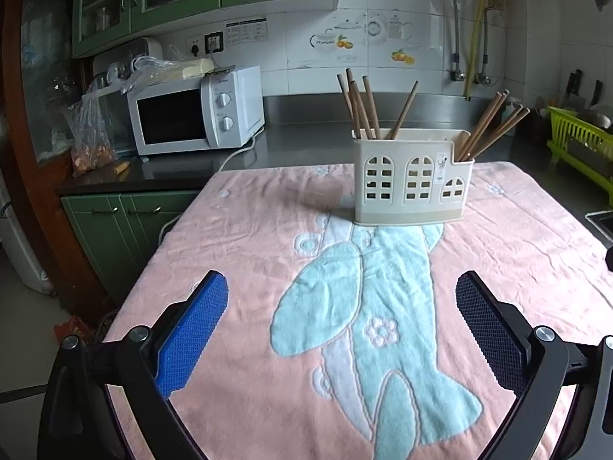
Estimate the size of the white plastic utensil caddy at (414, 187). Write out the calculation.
Real span ≈ 15.9 cm
Edges: (413, 128), (415, 224)
Apparent span = √((415 − 413)² + (224 − 128)²) = 96 px
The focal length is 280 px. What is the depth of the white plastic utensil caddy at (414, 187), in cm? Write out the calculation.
Distance = focal length × real span ÷ apparent span = 280 × 15.9 ÷ 96 = 46.4 cm
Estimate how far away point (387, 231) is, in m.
0.449
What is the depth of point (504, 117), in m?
1.041
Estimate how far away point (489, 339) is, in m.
0.076
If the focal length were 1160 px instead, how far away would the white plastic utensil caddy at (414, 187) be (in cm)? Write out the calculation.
Distance = focal length × real span ÷ apparent span = 1160 × 15.9 ÷ 96 = 192.1 cm
